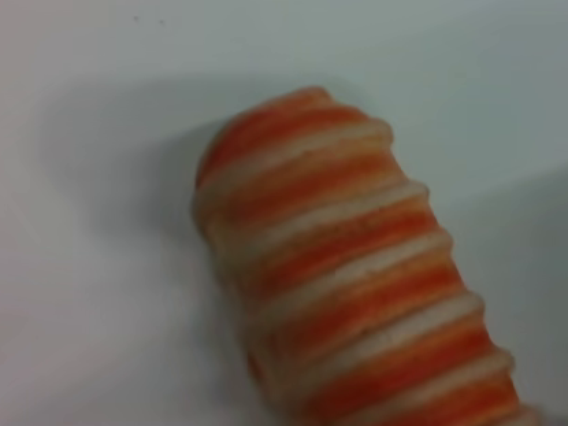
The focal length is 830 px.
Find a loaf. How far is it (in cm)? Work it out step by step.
Position in the image: (349, 288)
Edge pixels: (246, 358), (453, 260)
Apparent size = sqrt((453 - 246)^2 + (358 - 260)^2) = 229 px
True size: about 6.1 cm
Distance = focal length * true size / apparent size = 830 * 6.1 / 229 = 22.1 cm
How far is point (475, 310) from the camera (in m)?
0.214
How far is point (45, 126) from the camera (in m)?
0.264
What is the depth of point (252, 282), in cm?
21.8
